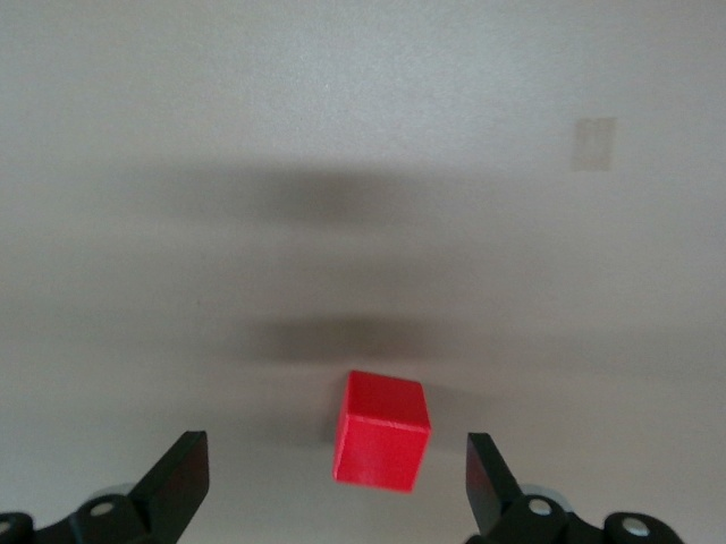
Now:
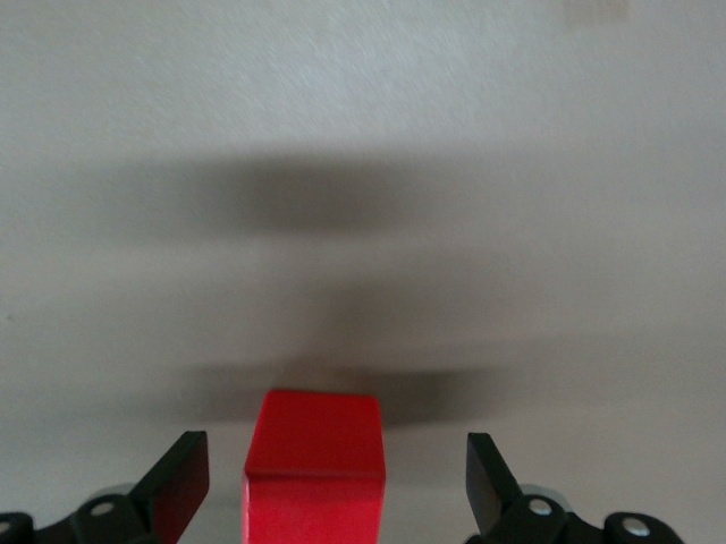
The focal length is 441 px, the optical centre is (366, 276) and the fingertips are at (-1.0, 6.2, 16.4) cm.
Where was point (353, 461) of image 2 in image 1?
[408, 418]
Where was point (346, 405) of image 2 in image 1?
[400, 381]
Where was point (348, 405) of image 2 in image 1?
[402, 381]
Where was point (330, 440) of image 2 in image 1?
[393, 402]
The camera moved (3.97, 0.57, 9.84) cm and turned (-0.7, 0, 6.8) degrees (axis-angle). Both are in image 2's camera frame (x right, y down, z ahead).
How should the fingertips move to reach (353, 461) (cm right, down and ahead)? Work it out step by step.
Same point in image 1: (408, 418)
Lens distortion: small
Corrected for the turn = (408, 418) rotated by (0.7, 0, -6.8) degrees = (424, 406)
Shift in x = 424 - 353 = 71 px
Pixels from centre = 424 - 366 = 58 px
Depth = (focal length * move right - pixels from centre * move ahead) / shift = (441 * 3.97 - 58 * 9.84) / 71 = (1750.77 - 570.72) / 71 = 1180.05 / 71 = 16.6 cm
Right of the camera = (x - centre x) * depth / focal length = (353 - 366) * 16.6 / 441 = -0.5 cm
Down from the camera = (y - centre y) * depth / focal length = (461 - 276) * 16.6 / 441 = 7.0 cm
Offset = (right, down, depth) - fingertips = (-0.5, 7.0, 16.6) - (-1.0, 6.2, 16.4) = (0.5, 0.8, 0.2) cm
If I closed now, would that point be between the fingertips? yes
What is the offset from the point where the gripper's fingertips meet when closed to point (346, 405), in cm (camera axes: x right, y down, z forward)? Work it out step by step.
Same point in image 1: (400, 381)
Lens distortion: small
Corrected for the turn = (400, 381) rotated by (0.7, 0, -6.8) degrees = (412, 371)
Shift in x = 412 - 346 = 66 px
Pixels from centre = 412 - 366 = 46 px
Depth = (focal length * move right - pixels from centre * move ahead) / shift = (441 * 3.97 - 46 * 9.84) / 66 = (1750.77 - 452.64) / 66 = 1298.13 / 66 = 19.7 cm
Right of the camera = (x - centre x) * depth / focal length = (346 - 366) * 19.7 / 441 = -0.9 cm
Down from the camera = (y - centre y) * depth / focal length = (405 - 276) * 19.7 / 441 = 5.8 cm
Offset = (right, down, depth) - fingertips = (-0.9, 5.8, 19.7) - (-1.0, 6.2, 16.4) = (0.1, -0.4, 3.3) cm
If I closed now, would that point be between the fingertips? no
